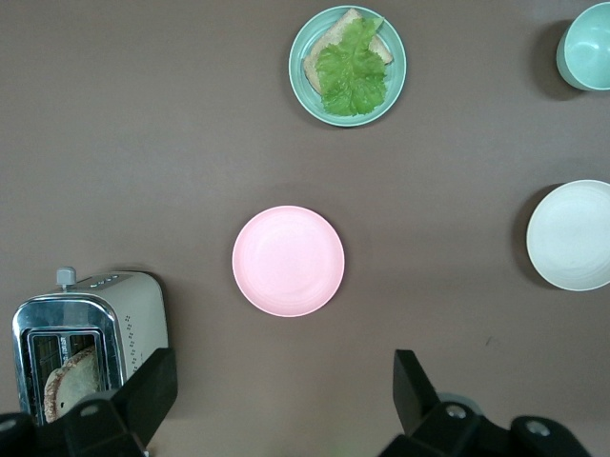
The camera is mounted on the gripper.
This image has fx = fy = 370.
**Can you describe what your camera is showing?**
Seen from above, a grey-brown surface holds a toaster with bread in it, a pink plate, a white round dish, a light green bowl and a light green plate with bread and lettuce, with black gripper fingers at the bottom edge.

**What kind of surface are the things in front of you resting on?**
They are resting on a plain, smooth grey-brown surface.

**Report the depth value at the spot at column 349, row 383. (in millimeters)**
693 mm

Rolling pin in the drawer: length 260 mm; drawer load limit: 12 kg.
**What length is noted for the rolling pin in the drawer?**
260 mm

**I need to know: is the pink plate located at column 289, row 259 over 300 mm from the camera?**
yes

**How far does the camera sit from the spot located at column 571, row 235? (in millimeters)**
654 mm

**How far does the camera sit from the spot at column 557, row 104? (in millimeters)**
642 mm

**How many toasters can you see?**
There is one toaster.

